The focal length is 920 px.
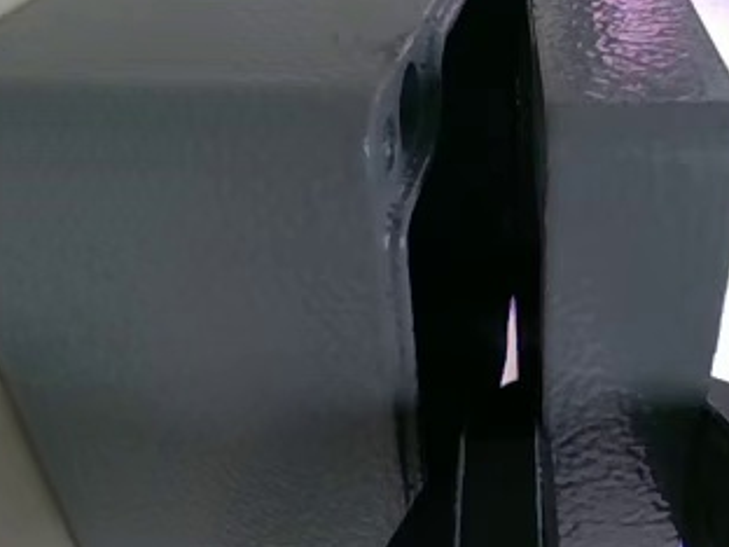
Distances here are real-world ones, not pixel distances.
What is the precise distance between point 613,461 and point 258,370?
0.115 feet

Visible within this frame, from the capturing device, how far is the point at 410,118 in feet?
0.263

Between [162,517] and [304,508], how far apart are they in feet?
0.058

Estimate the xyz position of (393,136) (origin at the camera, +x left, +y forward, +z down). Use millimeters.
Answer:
(-2, 76, -11)

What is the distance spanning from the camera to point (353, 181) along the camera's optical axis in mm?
73

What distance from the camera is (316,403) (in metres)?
0.087

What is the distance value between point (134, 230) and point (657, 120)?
1.74 inches

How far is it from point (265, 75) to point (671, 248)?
3.6 cm

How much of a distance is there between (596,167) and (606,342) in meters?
0.016

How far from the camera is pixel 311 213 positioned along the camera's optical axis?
76mm

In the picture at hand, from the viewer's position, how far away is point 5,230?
83mm

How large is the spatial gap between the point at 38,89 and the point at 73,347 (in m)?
0.026

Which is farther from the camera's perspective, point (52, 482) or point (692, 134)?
point (52, 482)

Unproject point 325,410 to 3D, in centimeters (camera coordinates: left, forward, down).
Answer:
(0.4, 8.7, 1.3)

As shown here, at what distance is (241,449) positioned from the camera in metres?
0.093

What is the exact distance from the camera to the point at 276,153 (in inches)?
2.90

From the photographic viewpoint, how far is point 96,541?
108mm

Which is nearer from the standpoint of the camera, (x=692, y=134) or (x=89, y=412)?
(x=692, y=134)

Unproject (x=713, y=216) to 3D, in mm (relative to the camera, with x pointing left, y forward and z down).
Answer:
(-28, 73, -5)

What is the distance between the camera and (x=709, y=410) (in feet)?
0.270
